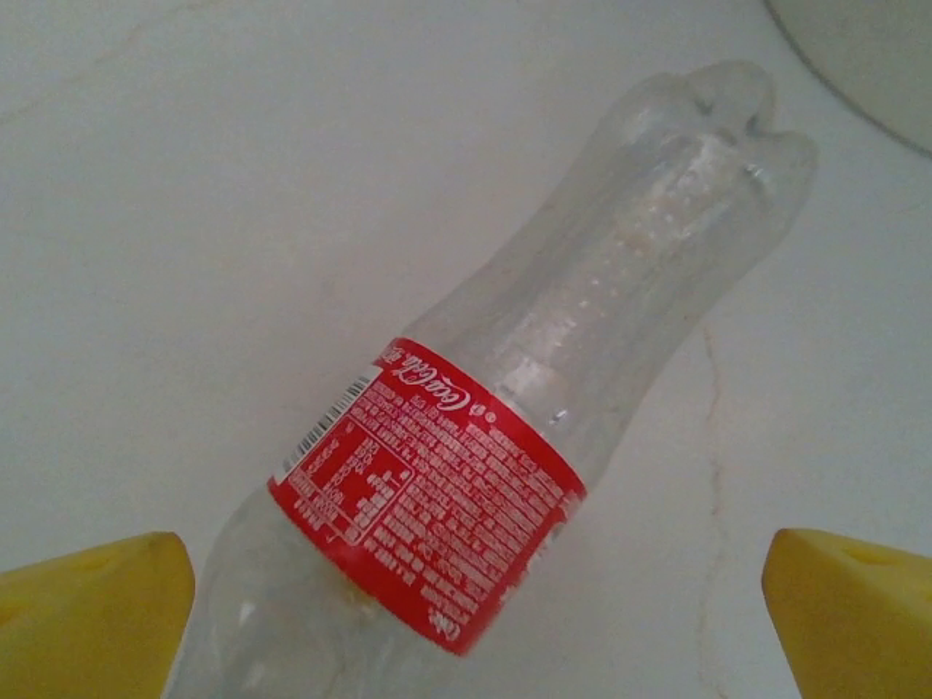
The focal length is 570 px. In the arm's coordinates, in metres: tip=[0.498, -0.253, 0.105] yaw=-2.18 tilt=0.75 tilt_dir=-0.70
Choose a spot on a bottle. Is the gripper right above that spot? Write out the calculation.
Bottle: at (428, 488)
Where the gripper would land: (468, 555)
Offset right in the image ≈ -0.008 m
Offset up in the image ≈ 0.013 m
Image right, in the arm's axes = (cos(yaw), sin(yaw)) = (cos(-2.18), sin(-2.18)) = (-0.572, -0.820)
Image up, in the arm's axes = (-sin(yaw), cos(yaw)) = (0.820, -0.572)
Move = offset right · image right + offset up · image up = -0.008 · (-0.572, -0.820) + 0.013 · (0.820, -0.572) = (0.015, -0.001) m
Target = tip + move = (0.498, -0.253) + (0.015, -0.001) = (0.513, -0.254) m
Length of the move = √(0.015² + (-0.001)²) = 0.015 m
Lined up (within 0.02 m)? 0.015 < 0.02, so yes
